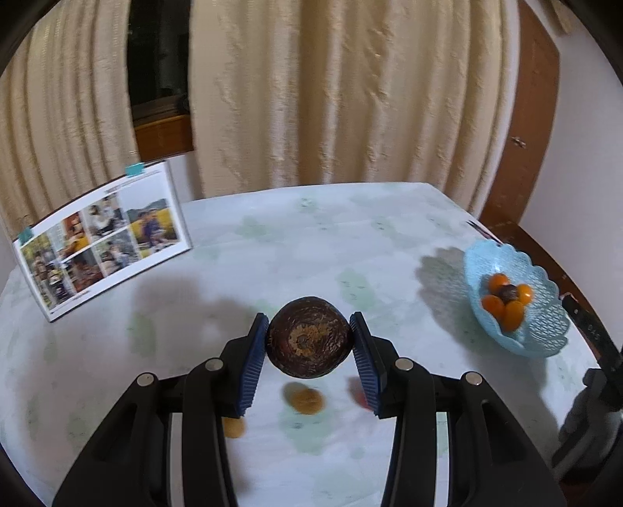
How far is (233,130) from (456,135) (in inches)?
30.51

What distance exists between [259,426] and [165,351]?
0.13m

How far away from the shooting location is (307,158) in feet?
2.16

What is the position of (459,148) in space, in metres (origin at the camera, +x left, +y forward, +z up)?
(-0.609, 0.761, 0.441)

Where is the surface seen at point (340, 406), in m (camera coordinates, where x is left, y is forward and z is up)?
(-0.028, 0.186, -0.135)

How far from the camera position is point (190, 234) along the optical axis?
361 millimetres

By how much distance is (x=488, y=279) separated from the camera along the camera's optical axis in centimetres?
29.9

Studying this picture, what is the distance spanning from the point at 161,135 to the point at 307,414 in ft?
2.31

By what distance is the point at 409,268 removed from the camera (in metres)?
0.33

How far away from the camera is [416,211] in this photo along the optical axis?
0.46m

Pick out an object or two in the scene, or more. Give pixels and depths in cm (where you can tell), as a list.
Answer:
- light blue lattice basket [545, 323]
- standing photo calendar [104, 238]: 24.1 cm
- dark brown round fruit [308, 337]: 10.2 cm

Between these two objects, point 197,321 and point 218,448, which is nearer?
point 218,448

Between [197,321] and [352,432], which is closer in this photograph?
[352,432]

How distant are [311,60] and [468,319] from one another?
660 millimetres

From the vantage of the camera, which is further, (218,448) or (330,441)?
(330,441)

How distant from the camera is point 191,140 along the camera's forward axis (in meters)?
0.56

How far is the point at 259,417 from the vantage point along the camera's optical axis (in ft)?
0.57

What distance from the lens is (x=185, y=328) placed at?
0.24 m
